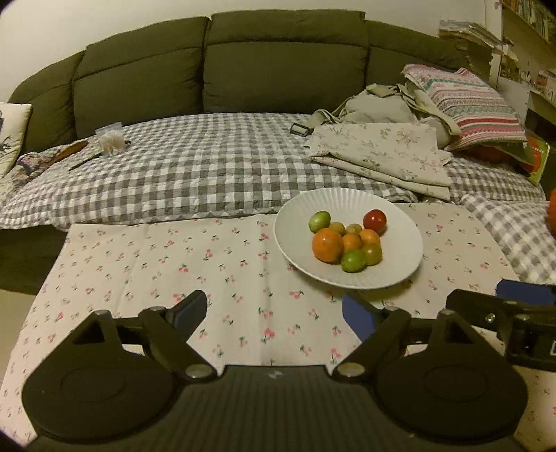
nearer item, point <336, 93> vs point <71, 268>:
point <71, 268>
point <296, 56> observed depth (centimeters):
72.1
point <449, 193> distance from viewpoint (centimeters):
42.5
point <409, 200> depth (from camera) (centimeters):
42.2
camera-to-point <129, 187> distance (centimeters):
41.6
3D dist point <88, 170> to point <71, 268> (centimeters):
24.2
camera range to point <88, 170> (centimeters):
45.5
